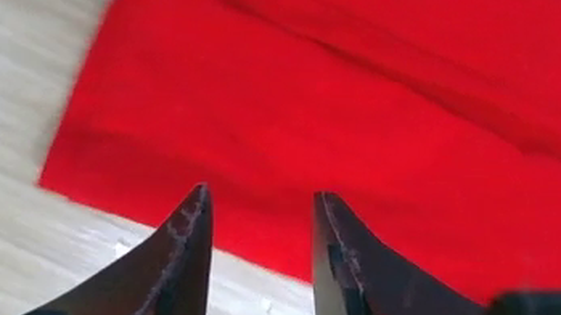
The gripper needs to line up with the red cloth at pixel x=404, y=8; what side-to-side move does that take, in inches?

About 2.4 inches to the right.

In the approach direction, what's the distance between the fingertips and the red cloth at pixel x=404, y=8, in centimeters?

Around 14.4 centimeters to go.

